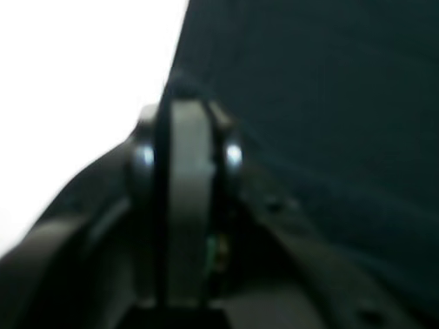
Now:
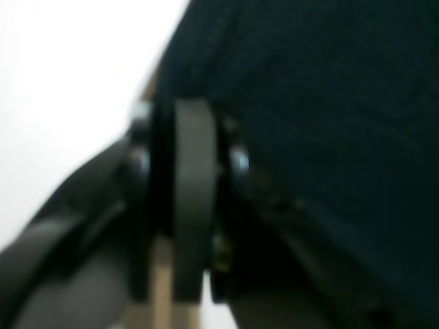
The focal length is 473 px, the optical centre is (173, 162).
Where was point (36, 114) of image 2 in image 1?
hidden
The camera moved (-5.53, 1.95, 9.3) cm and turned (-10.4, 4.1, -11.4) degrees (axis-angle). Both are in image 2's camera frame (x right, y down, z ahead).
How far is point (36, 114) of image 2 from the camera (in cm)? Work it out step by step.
Same point in image 1: hidden, so can't triangulate
Estimated depth ≈ 11.3 cm
